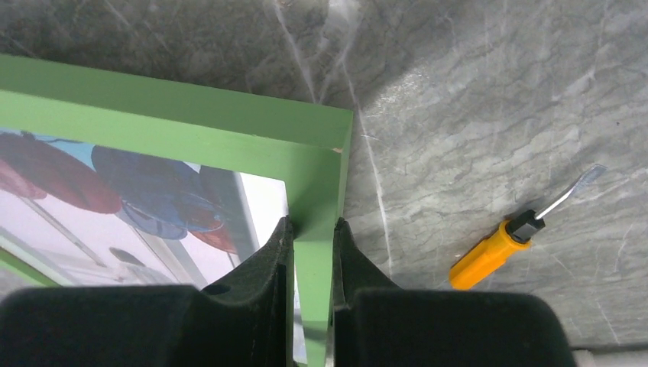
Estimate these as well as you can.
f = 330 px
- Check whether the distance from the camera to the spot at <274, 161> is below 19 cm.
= Yes.
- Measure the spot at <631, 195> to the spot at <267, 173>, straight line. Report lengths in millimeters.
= 188
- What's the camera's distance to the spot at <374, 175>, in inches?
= 7.7
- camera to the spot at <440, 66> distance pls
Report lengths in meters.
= 0.143
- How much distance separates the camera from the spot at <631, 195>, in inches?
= 6.8
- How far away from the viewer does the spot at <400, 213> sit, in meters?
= 0.216
